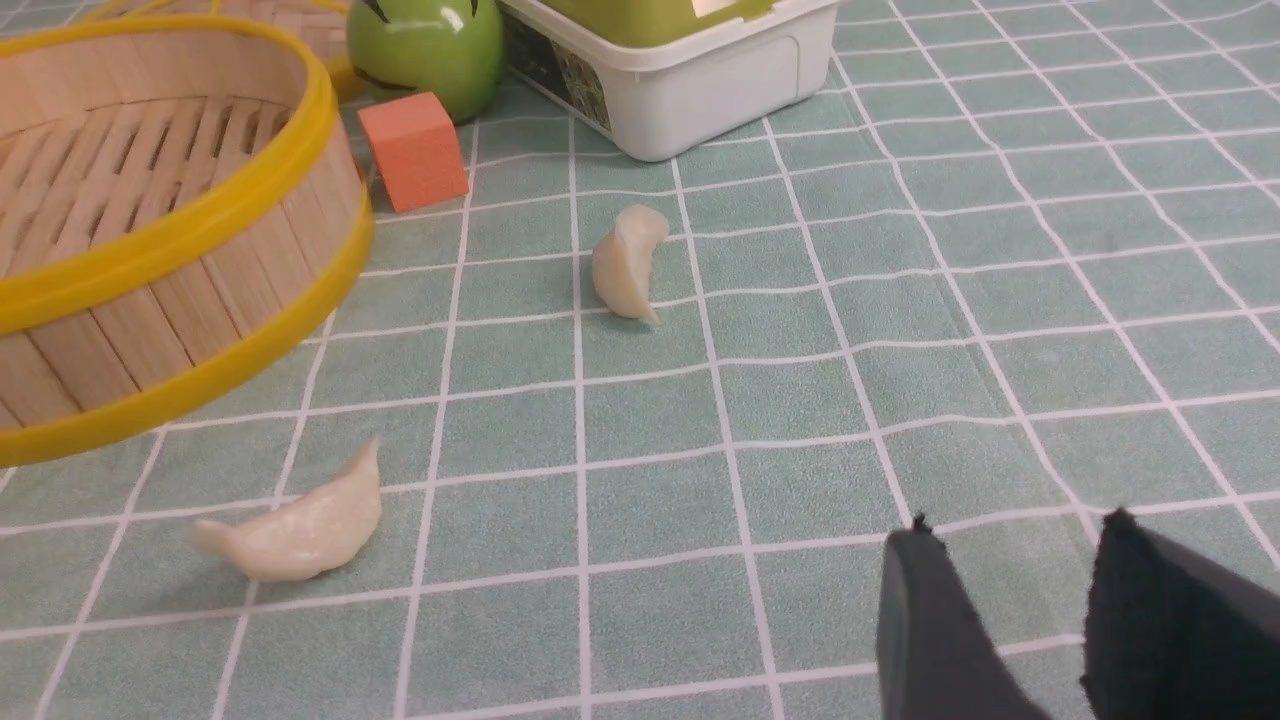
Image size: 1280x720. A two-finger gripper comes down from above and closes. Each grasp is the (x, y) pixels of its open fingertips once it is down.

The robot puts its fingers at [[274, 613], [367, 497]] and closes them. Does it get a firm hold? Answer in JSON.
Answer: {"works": false, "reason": "finger_hits_object"}

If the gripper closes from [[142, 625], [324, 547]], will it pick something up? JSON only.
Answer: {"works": false, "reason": "finger_hits_object"}

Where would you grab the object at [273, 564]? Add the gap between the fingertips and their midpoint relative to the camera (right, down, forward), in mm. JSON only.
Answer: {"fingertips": [[304, 450], [348, 639]], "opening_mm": 77, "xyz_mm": [-99, 47, 271]}

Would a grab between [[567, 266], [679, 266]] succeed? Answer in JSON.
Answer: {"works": true}

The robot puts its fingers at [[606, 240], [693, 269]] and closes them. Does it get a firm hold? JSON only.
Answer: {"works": true}

